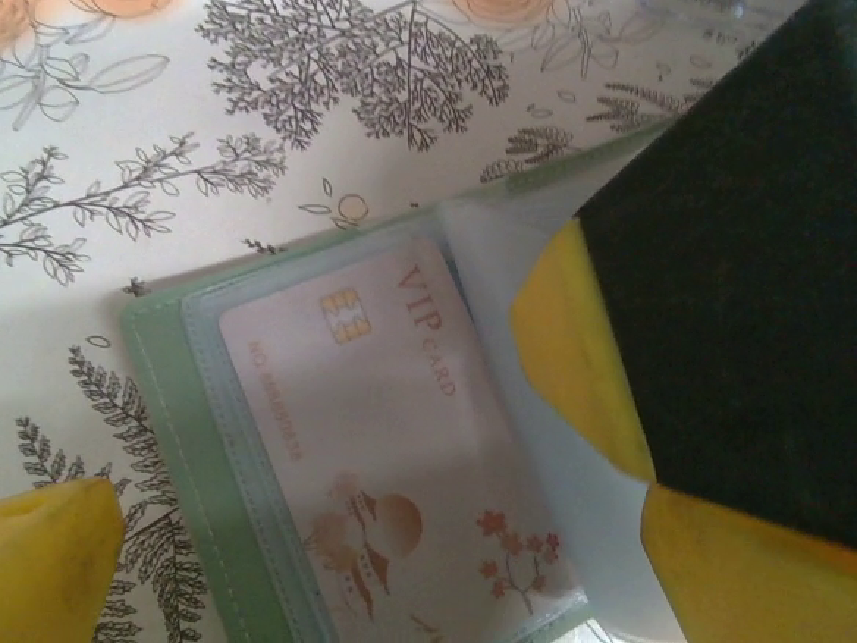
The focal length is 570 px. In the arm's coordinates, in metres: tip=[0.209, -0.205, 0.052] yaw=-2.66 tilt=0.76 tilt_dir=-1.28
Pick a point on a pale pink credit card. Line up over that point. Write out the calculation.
Pale pink credit card: pixel (360, 439)
Where the gripper would land: (379, 492)
Error right in the image ~ -0.004 m
Error up in the image ~ 0.011 m
Image right, in the arm's axes = (cos(yaw), sin(yaw)) = (cos(-2.66), sin(-2.66)) = (-0.886, -0.463)
Image up, in the arm's axes = (-sin(yaw), cos(yaw)) = (0.463, -0.886)
Move = error right * image right + error up * image up = -0.004 * (-0.886, -0.463) + 0.011 * (0.463, -0.886) = (0.009, -0.008) m
Goal = tip + move = (0.209, -0.205) + (0.009, -0.008) = (0.218, -0.213) m
Length of the move = sqrt(0.009**2 + (-0.008)**2) = 0.012 m
Lined up already (within 0.02 m)? 0.012 < 0.02, so yes
